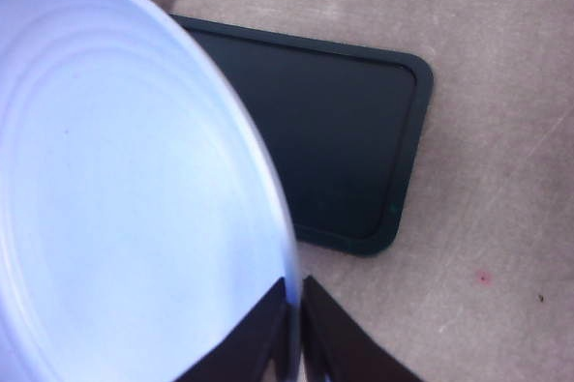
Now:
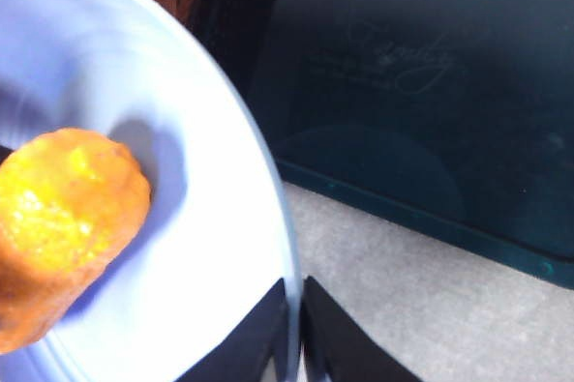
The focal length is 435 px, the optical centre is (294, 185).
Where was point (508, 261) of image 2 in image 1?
[332, 245]
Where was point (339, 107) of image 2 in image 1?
hidden
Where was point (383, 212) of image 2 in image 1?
hidden
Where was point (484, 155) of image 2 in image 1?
[315, 182]
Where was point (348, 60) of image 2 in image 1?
hidden
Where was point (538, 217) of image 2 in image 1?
[347, 217]
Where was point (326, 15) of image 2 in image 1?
hidden
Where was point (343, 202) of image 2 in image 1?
hidden
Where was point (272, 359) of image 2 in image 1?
on the gripper
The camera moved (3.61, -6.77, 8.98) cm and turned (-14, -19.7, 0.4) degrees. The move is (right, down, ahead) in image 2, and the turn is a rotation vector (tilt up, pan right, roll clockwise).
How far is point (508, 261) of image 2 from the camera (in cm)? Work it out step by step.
In image 1: (332, 245)
Lens distortion: small
Corrected for the turn = (332, 245) rotated by (14, 19.7, -0.4) degrees = (494, 137)
Parallax in y = 137 - 261 = -124 px
Pixels from centre = 137 - 185 = -48 px
Depth = (focal length × move down - pixels from centre × move ahead) / parallax = (435 × (-6.77) - (-48) × 8.98) / (-124) = (-2944.95 - (-431.04)) / (-124) = -2513.91 / (-124) = 20.3 cm
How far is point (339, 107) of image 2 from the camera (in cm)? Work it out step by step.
In image 1: hidden, so can't triangulate
Depth by eye ≈ 24.9 cm
